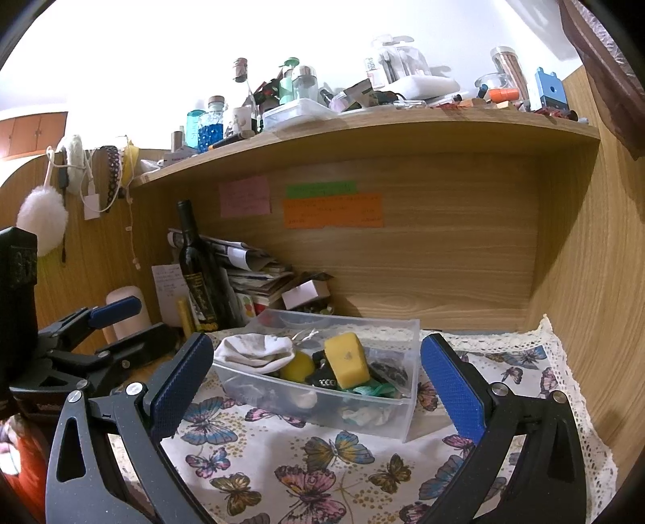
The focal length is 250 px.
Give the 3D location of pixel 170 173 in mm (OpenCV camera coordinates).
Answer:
(-235, -151, 330)

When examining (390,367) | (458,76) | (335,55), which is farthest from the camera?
(335,55)

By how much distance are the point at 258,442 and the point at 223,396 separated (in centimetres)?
10.7

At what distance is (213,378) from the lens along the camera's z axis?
347 millimetres

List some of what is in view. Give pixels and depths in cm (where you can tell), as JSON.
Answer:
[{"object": "yellow sponge", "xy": [346, 358], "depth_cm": 25.0}, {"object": "dark wine bottle", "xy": [198, 265], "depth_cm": 40.8}, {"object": "white sock", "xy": [253, 348], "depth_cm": 29.6}, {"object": "butterfly-print cloth", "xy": [315, 475], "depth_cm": 19.0}, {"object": "yellow ball", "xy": [297, 367], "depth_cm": 31.4}, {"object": "clear plastic bin", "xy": [403, 415]}]

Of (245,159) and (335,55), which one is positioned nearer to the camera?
(245,159)

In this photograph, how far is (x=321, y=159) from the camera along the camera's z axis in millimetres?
403

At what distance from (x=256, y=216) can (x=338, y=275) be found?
0.747 ft

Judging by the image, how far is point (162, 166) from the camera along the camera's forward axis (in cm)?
35.2

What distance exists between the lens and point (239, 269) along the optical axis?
0.49m

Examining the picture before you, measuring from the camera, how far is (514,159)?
0.31 m

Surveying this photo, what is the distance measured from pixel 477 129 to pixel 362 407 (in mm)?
321

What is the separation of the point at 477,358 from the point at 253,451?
0.33 metres

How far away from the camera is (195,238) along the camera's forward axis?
0.41 meters

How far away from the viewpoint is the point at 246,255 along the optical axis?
43.8 cm

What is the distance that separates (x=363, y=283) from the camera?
1.633 feet

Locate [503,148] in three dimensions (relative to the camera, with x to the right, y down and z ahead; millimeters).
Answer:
(294, -186, 274)

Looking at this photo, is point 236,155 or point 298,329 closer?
point 236,155
